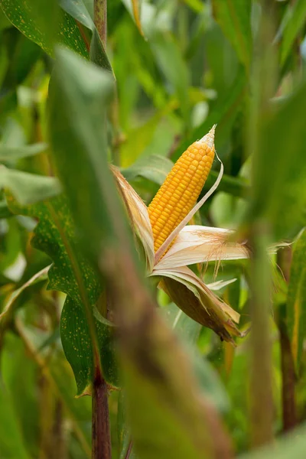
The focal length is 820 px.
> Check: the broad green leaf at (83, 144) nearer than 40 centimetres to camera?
no
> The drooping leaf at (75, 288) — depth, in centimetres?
The z-distance from the camera to the drooping leaf at (75, 288) is 105.0 centimetres.
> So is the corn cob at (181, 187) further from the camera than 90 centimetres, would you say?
yes
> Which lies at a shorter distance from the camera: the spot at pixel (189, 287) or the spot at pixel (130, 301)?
Looking at the spot at pixel (189, 287) and the spot at pixel (130, 301), what sits nearer the lens is the spot at pixel (130, 301).
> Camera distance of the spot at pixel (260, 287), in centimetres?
From where the picture was taken, the spot at pixel (260, 287) is about 71.6 centimetres away.
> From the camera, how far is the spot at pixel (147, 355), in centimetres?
The spot at pixel (147, 355) is at a depth of 69.0 centimetres.
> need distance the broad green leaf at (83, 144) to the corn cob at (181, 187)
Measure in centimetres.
A straight line from the broad green leaf at (83, 144) to the corn cob at (181, 187) would be 40.7 centimetres long.
